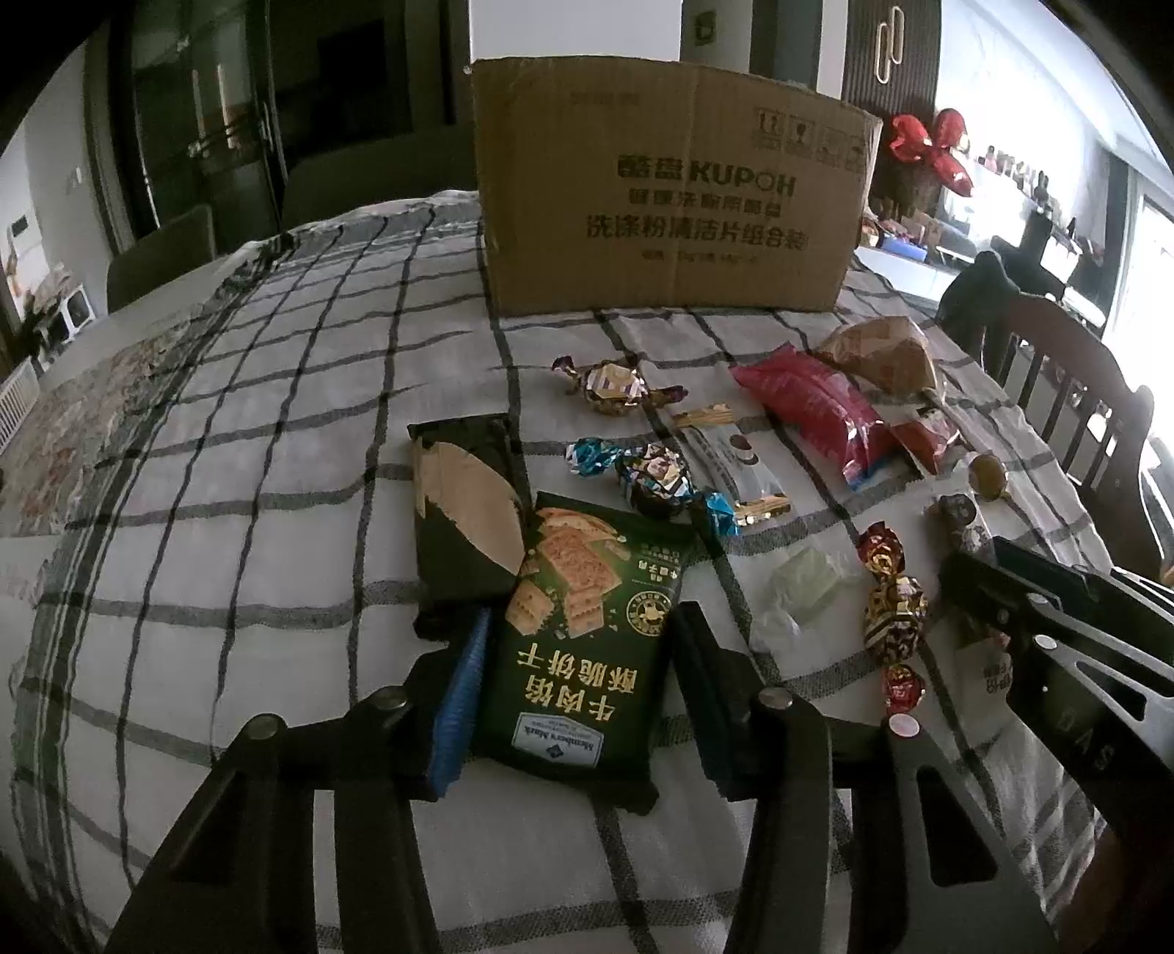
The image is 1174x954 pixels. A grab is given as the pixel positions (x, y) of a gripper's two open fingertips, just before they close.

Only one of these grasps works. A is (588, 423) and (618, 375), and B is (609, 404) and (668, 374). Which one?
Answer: A

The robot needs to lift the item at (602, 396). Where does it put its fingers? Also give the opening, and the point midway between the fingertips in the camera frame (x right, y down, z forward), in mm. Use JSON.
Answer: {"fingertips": [[569, 425], [648, 375]], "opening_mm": 49, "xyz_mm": [12, -42, 185]}

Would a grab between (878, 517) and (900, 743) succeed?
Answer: Yes

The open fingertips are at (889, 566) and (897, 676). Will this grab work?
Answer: No

